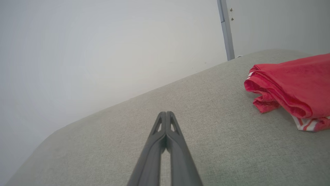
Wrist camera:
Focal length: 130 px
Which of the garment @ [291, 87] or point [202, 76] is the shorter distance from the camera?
The garment @ [291, 87] is nearer the lens.

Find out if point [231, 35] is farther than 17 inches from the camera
Yes.

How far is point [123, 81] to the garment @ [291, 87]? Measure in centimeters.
roughly 64.0 centimeters

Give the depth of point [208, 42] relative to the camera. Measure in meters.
About 0.572 meters from the camera.

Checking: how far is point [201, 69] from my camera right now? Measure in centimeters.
63.5 centimeters, roughly.

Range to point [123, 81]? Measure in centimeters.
It's 67.2 centimeters away.

